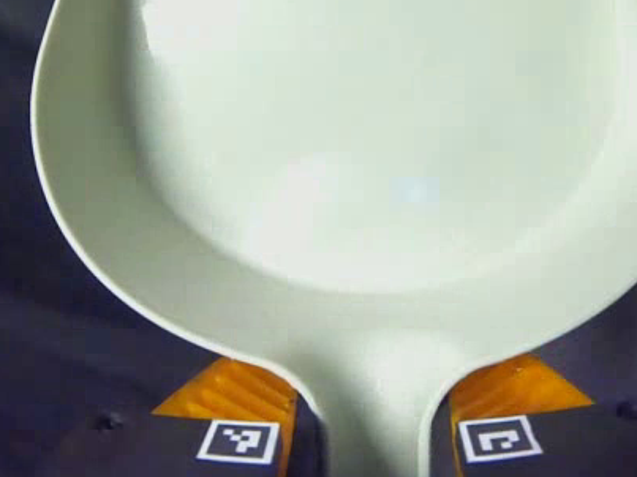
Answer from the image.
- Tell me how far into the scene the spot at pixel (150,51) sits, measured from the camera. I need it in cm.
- 13.0 cm.
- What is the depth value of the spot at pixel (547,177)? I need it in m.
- 0.123 m.
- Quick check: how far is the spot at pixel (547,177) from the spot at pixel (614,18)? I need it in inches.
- 2.2 in.
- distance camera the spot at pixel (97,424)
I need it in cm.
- 8.9 cm.
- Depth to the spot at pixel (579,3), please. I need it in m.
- 0.112 m.
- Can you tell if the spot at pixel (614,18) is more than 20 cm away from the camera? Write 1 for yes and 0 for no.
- 0
